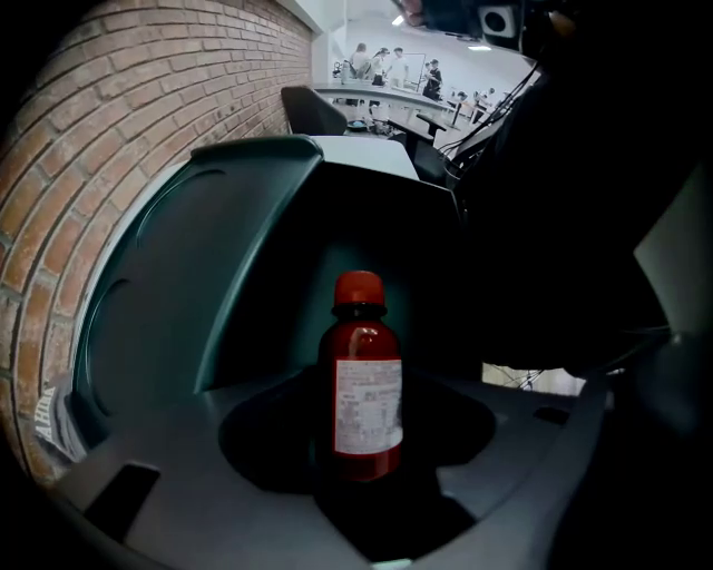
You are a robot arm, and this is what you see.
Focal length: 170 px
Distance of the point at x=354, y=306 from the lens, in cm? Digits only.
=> 9.4
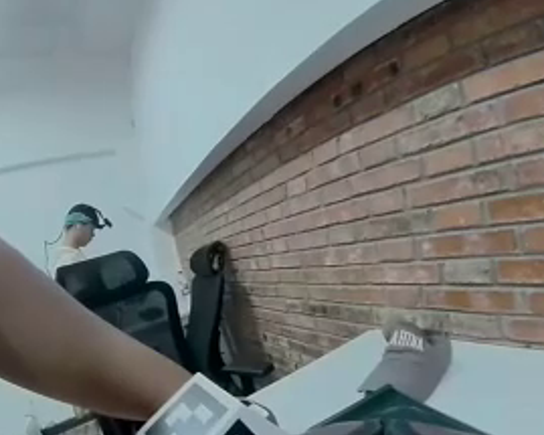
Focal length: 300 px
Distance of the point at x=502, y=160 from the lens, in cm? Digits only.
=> 43.9
